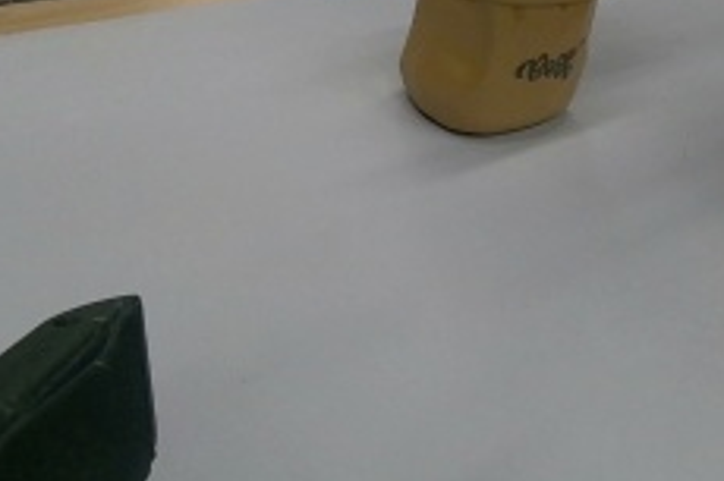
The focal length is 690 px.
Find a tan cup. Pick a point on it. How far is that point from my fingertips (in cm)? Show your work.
Where the fingertips would meet: at (446, 328), depth ~ 11.4 cm
Tan cup: at (495, 42), depth ~ 28.0 cm
Forward = object depth - fingertip depth = 28.0 - 11.4 = 16.6 cm
Right of the fingertips ~ 3.4 cm
Down from the fingertips ~ -10.6 cm
Total distance = sqrt(forward**2 + right**2 + down**2) = sqrt(16.6**2 + 3.4**2 + (-10.6)**2) = 20.0 cm
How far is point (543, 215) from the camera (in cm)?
26.9
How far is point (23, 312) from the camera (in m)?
0.209
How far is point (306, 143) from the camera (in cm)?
29.5
